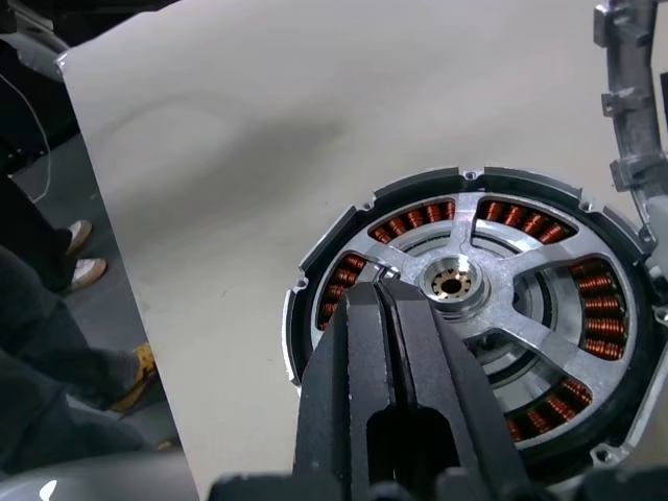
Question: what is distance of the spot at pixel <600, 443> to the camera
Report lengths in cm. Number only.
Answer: 8.4

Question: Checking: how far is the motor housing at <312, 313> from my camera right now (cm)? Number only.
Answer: 11.4

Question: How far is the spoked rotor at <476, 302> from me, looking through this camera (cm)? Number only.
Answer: 10.0

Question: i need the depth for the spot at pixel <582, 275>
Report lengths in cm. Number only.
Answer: 10.2

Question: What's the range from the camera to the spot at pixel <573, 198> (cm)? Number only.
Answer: 10.9

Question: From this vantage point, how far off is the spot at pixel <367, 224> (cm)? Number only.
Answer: 12.6

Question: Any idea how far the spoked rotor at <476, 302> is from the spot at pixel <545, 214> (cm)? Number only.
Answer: 3.4

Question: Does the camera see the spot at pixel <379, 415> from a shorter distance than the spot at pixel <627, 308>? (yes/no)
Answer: yes

